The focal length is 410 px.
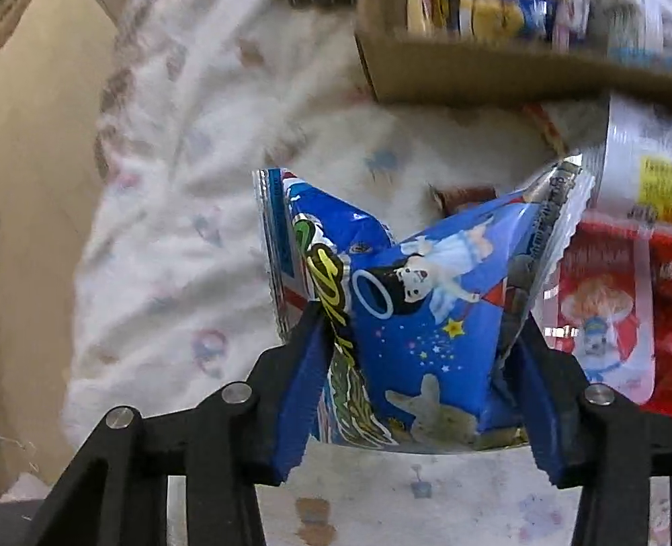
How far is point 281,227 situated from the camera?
0.128 metres

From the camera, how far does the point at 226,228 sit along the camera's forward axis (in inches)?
9.33

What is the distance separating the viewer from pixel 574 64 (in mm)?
140

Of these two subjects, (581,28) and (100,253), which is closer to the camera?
(581,28)

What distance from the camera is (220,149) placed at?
0.808ft

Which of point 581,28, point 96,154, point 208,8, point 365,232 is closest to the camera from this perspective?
point 365,232

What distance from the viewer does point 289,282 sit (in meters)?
0.131

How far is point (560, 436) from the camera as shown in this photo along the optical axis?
0.066m

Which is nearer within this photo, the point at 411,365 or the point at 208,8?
the point at 411,365

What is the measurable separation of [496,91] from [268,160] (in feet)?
0.439

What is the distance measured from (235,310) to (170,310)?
41 mm

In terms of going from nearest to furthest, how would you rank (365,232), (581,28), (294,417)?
(294,417)
(365,232)
(581,28)

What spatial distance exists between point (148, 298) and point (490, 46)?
225 millimetres

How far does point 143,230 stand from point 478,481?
0.248 meters

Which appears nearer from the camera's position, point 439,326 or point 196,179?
point 439,326

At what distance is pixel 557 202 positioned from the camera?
0.285ft

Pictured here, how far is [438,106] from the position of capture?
0.221 meters

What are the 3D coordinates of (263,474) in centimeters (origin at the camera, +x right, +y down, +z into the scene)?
(-1.5, 3.8, 7.1)

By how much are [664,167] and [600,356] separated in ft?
0.306

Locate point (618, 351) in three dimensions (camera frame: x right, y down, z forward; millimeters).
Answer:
(130, 43, 161)

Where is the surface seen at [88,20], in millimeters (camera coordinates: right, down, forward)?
(-917, -796, 1051)

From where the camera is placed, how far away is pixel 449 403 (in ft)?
0.319

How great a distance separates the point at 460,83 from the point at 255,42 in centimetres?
16.3
